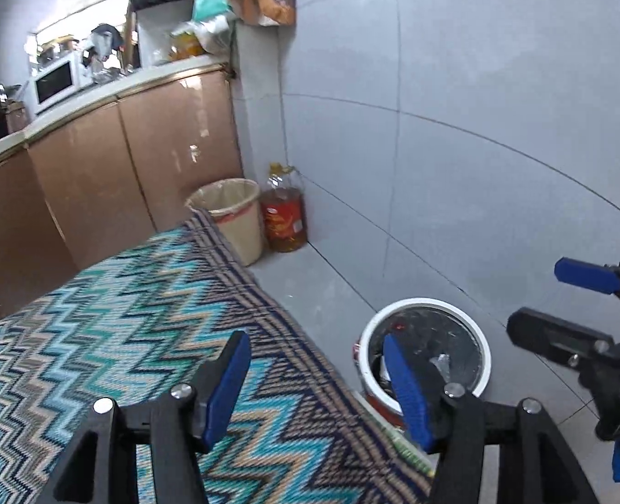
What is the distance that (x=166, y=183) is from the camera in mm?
1046

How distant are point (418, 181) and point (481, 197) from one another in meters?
0.15

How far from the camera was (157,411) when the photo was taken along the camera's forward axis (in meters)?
0.06

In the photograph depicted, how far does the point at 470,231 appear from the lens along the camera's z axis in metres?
0.44

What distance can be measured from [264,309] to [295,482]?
171mm

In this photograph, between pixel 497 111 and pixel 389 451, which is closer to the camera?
pixel 389 451

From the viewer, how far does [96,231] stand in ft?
3.18

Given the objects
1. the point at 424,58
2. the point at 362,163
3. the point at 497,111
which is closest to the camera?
the point at 497,111

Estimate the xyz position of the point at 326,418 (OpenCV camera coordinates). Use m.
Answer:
(0.012, 0.128, 0.190)

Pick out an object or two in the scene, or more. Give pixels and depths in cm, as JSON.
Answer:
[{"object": "zigzag cloth", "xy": [138, 343], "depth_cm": 25.5}]

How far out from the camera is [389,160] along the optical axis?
22.64 inches

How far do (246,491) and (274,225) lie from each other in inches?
37.88

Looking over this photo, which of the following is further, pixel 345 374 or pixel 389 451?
pixel 345 374

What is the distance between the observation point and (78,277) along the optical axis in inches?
13.23

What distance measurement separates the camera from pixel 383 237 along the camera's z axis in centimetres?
70.0

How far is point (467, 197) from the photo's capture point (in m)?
0.42

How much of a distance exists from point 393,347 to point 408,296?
625 millimetres

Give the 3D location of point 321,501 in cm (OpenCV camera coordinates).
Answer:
(0.6, 17.1, 13.7)
